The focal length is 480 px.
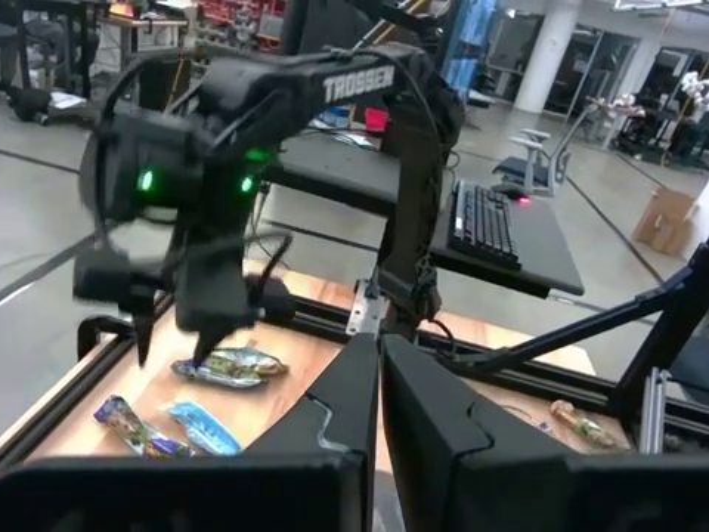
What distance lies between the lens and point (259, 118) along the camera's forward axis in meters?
0.344

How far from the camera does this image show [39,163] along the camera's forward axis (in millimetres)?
2958

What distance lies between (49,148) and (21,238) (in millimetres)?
1260

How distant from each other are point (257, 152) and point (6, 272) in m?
2.185

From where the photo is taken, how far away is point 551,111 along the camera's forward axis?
5.014 meters

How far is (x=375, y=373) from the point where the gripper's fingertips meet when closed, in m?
0.025

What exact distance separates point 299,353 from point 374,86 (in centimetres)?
41.2

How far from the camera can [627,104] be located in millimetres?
4840

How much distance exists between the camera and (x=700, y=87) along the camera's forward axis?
4568 mm

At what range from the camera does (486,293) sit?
2.661 meters

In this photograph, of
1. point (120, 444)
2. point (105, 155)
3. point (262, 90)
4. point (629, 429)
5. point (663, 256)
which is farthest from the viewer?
point (663, 256)

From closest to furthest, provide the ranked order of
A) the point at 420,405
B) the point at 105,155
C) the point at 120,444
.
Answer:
the point at 420,405 → the point at 105,155 → the point at 120,444

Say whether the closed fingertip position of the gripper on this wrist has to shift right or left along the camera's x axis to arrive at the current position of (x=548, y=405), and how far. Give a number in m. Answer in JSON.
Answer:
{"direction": "right", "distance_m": 0.289}

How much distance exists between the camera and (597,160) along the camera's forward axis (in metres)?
5.296

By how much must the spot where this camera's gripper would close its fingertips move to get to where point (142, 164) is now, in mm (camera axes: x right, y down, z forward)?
(-144, -86, 195)

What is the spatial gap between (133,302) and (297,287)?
511 mm

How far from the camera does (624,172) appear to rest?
17.600ft

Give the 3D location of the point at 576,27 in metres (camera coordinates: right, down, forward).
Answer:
(2.121, -2.286, 4.656)

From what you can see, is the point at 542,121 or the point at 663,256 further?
the point at 542,121

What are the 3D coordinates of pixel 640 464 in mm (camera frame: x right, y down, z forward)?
(21, 15, 36)

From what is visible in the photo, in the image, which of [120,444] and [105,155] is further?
[120,444]

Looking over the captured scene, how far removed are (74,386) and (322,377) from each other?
0.588 metres

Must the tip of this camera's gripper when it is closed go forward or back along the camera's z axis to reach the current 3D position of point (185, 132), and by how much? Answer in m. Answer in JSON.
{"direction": "forward", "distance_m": 0.223}

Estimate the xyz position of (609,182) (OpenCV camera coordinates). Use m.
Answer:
(2.716, -0.892, 5.212)

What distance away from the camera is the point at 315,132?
128.4 cm

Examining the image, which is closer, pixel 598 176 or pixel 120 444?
pixel 120 444

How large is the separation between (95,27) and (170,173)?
4079 millimetres
